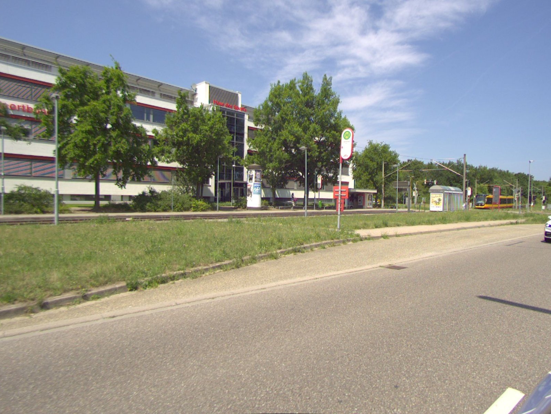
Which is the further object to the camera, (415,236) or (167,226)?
(415,236)

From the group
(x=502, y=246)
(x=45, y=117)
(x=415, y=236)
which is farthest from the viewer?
(x=45, y=117)

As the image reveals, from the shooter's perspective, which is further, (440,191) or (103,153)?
(440,191)

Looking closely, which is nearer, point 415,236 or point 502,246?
point 502,246

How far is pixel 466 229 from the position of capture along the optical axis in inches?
706

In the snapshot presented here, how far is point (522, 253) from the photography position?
34.8 feet

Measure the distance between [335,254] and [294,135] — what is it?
3053cm

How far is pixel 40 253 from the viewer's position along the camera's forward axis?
24.0 feet

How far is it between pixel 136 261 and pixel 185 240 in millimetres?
2967

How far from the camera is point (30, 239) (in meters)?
8.70

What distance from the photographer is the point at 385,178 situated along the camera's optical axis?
173ft

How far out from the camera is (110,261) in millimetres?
6448

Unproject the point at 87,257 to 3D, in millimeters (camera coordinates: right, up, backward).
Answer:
(-3684, -952, -6849)

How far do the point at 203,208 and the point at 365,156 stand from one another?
32212mm

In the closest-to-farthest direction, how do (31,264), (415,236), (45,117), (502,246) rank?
(31,264) → (502,246) → (415,236) → (45,117)

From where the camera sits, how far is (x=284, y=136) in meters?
36.7

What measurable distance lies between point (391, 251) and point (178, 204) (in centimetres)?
1993

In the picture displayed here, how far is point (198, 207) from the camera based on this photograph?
28.2 meters

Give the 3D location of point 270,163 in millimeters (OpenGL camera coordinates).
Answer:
(-530, 4348, -35669)

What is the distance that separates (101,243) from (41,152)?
2822 cm

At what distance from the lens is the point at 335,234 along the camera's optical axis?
1224 centimetres

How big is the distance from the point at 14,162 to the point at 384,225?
101ft

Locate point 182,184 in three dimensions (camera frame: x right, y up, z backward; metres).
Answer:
(-9.82, 2.30, -36.27)
